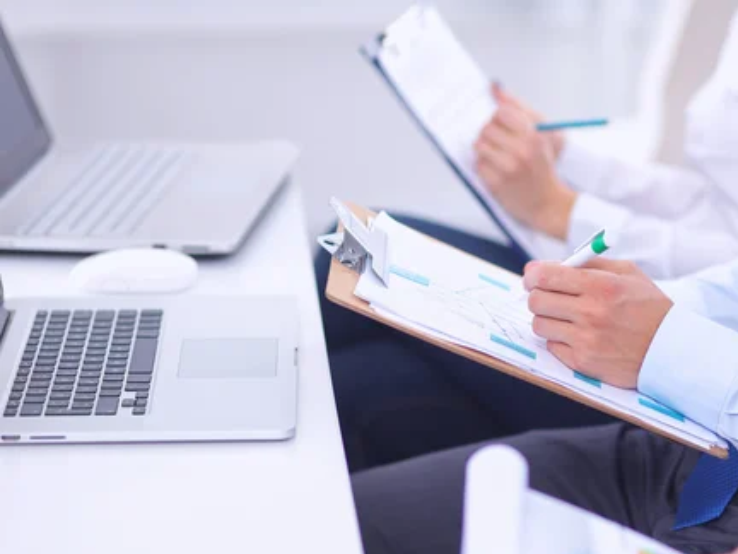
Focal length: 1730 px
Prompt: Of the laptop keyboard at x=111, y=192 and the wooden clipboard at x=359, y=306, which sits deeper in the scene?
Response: laptop keyboard

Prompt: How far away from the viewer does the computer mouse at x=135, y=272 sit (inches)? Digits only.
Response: 53.0

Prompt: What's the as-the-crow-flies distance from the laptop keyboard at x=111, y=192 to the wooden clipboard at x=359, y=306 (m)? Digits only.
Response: 0.450

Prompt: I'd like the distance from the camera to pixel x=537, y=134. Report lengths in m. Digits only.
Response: 1.764

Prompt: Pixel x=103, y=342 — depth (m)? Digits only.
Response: 1.239

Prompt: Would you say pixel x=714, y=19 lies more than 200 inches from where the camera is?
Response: No.

